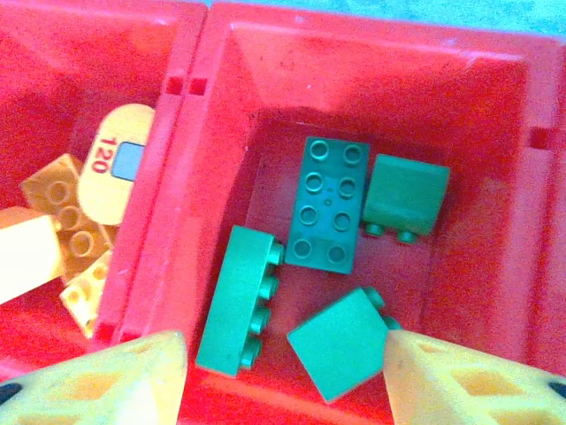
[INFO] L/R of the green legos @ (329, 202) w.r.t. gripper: right
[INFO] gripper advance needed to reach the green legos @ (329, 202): 8.1cm
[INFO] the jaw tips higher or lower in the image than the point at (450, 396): higher
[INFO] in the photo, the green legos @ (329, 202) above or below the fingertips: above
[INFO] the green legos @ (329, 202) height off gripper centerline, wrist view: up: 0.7cm
